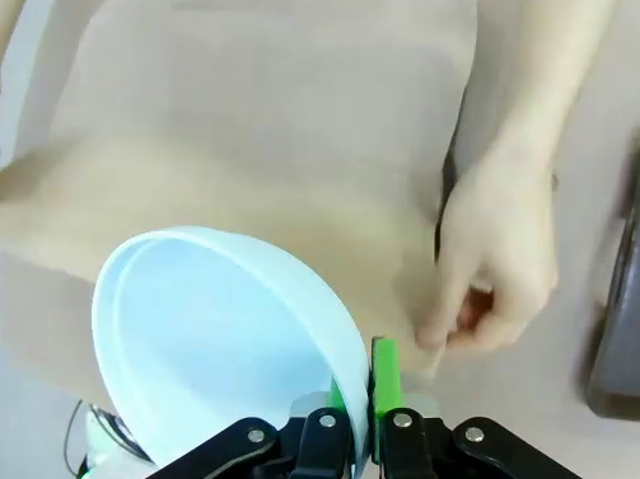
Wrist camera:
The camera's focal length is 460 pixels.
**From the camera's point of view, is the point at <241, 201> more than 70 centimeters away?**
no

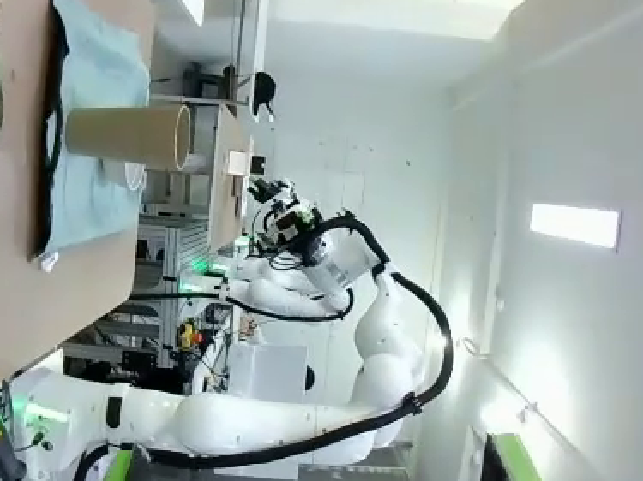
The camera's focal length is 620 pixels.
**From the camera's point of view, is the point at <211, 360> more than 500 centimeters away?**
no

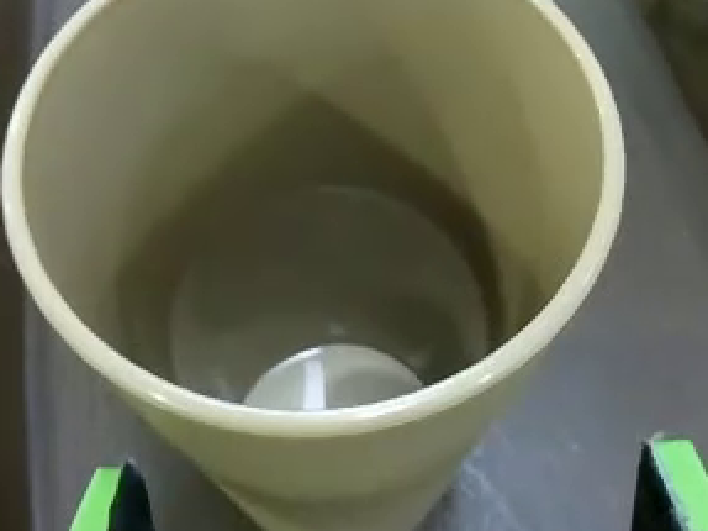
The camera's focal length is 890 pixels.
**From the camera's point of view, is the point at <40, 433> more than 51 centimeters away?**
no

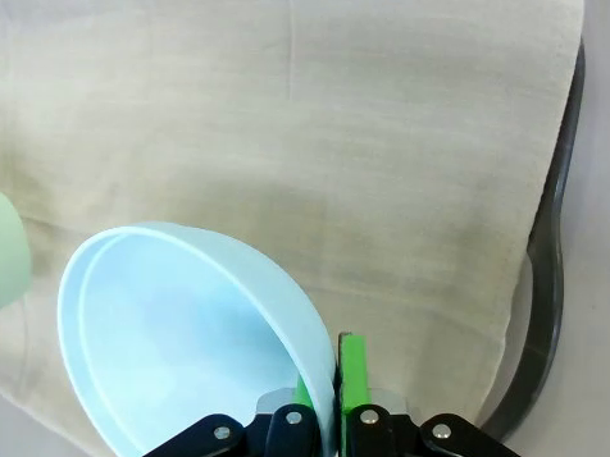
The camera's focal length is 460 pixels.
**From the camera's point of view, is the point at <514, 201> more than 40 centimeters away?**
no

